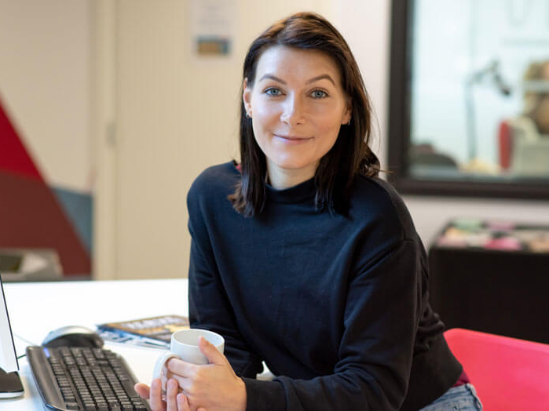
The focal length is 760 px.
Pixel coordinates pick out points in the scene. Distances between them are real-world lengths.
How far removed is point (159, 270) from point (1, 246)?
3.01ft

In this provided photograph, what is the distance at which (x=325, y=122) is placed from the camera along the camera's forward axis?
1337mm

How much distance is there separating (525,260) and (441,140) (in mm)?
1076

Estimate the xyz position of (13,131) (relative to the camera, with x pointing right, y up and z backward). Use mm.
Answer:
(-1495, 426, -4345)

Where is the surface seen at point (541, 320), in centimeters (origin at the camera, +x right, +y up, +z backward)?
(108, -47, -313)

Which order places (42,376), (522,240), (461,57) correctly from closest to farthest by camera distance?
(42,376) → (522,240) → (461,57)

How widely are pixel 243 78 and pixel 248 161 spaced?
0.16 metres

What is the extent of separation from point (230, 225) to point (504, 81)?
2.86 m

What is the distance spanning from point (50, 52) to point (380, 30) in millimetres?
1874

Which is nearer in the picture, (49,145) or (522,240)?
(522,240)

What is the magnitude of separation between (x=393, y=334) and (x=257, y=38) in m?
0.57

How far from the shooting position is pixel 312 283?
1.35 meters

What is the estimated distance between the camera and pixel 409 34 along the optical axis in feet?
13.0

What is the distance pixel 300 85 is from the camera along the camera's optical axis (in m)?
1.32

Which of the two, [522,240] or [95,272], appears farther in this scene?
[95,272]

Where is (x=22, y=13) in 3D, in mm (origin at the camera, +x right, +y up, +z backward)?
(-1427, 1087, -4292)

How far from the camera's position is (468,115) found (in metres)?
3.99

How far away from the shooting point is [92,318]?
5.94 ft

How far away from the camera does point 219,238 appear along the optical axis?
1.48 meters

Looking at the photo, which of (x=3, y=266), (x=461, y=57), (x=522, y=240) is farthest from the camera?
(x=461, y=57)

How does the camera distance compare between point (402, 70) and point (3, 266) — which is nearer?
point (3, 266)

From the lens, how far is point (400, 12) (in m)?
3.94

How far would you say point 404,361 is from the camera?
1.25 meters
